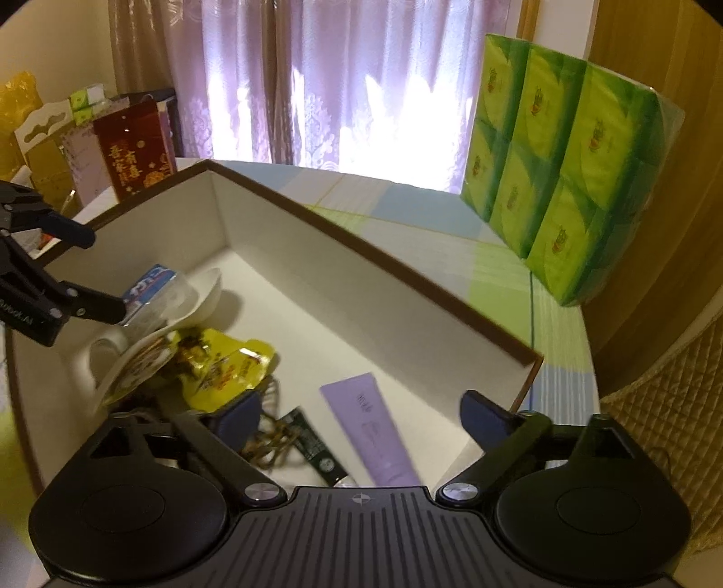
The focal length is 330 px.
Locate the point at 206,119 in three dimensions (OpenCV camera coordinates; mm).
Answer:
(-724, -907, 1278)

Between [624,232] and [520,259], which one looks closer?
[624,232]

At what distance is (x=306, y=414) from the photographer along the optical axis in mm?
255

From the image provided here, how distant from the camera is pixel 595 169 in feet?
0.80

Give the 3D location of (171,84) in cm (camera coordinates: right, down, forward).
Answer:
(-92.5, -111.1, 117.1)

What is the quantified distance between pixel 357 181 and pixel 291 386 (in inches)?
13.97

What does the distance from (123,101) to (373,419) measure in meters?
1.44

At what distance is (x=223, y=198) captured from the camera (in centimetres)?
31.3

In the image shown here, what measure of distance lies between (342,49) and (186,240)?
3.826 feet

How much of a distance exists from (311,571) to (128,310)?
1.013 feet

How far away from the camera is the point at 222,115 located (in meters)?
1.25

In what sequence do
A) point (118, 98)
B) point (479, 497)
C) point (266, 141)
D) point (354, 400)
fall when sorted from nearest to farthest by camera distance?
point (479, 497) → point (354, 400) → point (118, 98) → point (266, 141)

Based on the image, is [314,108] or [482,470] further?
[314,108]

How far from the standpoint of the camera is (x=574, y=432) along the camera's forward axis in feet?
0.26

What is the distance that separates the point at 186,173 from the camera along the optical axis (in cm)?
28.5

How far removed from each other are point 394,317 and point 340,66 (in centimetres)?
129.0

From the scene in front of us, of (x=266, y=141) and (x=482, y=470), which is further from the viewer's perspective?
(x=266, y=141)

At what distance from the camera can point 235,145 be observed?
135.8 cm

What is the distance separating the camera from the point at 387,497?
56 millimetres

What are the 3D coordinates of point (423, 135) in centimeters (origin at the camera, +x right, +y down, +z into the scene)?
(24.8, -69.8, 119.0)

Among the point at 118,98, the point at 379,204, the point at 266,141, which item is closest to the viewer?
the point at 379,204

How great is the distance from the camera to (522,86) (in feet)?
0.95

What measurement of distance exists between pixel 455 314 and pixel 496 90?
335 millimetres
